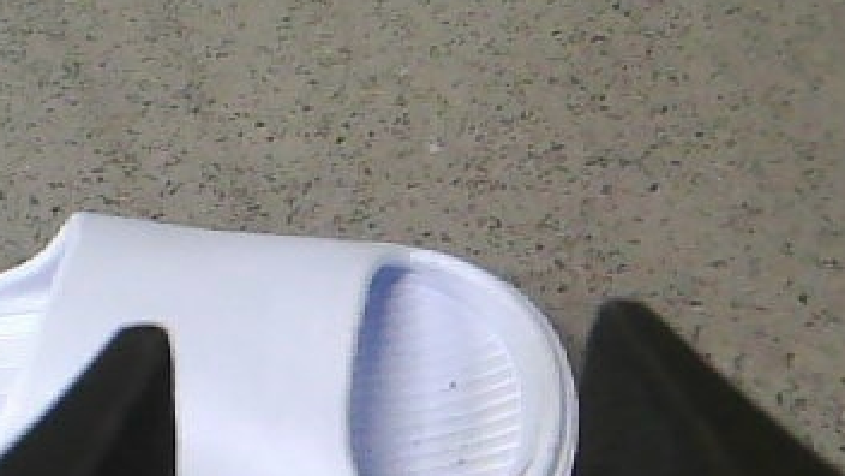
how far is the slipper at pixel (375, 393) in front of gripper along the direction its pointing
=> 138 mm.
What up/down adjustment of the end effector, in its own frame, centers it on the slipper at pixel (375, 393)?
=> 98 mm down.
